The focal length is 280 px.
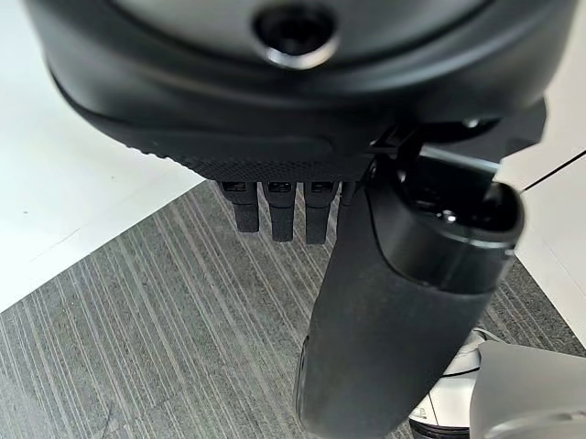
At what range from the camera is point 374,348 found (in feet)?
0.213

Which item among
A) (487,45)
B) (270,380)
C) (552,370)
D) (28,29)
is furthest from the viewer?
(270,380)

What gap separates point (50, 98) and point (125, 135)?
1.395ft

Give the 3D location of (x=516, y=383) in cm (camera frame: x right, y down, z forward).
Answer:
(12.6, 9.1, 16.5)

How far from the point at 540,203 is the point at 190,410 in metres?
0.717

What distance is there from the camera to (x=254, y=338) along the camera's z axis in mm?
563

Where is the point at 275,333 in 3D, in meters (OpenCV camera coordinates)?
(-0.064, 0.207, 0.558)

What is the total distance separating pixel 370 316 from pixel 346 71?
0.162 ft

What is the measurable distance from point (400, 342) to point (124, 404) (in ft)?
2.451

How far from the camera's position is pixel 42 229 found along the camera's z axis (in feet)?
1.772

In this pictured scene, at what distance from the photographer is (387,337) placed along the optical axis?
0.062 metres

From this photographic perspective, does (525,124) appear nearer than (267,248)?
Yes

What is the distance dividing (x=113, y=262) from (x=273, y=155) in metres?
0.729

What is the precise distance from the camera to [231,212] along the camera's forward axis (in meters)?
0.609

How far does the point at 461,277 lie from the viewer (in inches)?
2.03

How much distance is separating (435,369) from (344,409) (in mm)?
31

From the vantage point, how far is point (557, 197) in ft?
1.201

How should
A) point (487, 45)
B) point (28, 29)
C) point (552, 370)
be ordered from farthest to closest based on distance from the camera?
1. point (28, 29)
2. point (552, 370)
3. point (487, 45)

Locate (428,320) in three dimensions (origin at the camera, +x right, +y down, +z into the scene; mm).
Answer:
(25, 18, 57)

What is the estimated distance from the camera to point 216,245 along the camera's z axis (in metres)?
0.606

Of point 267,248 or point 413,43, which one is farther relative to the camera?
point 267,248

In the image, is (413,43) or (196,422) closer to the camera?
(413,43)

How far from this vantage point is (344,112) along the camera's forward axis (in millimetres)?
53
